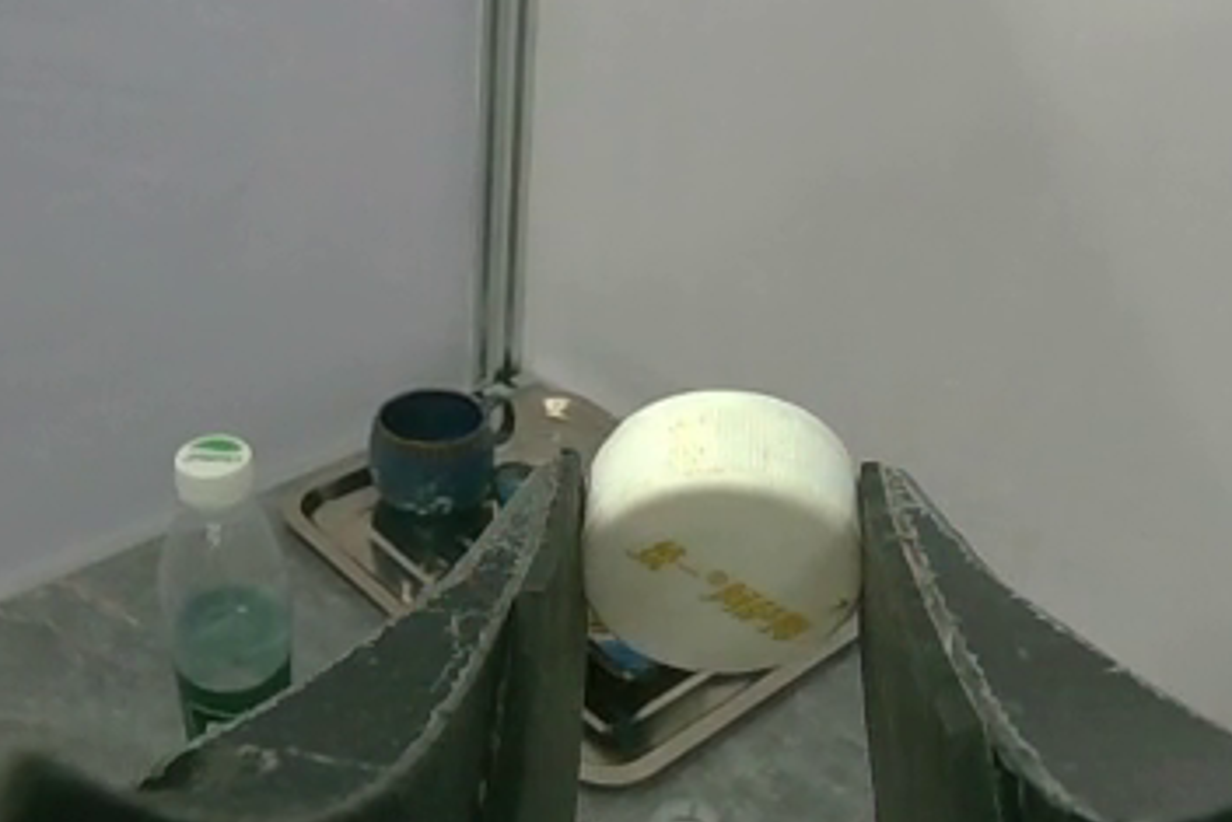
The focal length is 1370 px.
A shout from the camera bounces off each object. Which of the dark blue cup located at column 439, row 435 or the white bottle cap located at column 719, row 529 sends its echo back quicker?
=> the white bottle cap
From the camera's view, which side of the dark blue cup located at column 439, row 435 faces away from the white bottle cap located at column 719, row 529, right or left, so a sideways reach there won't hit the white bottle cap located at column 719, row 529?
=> left
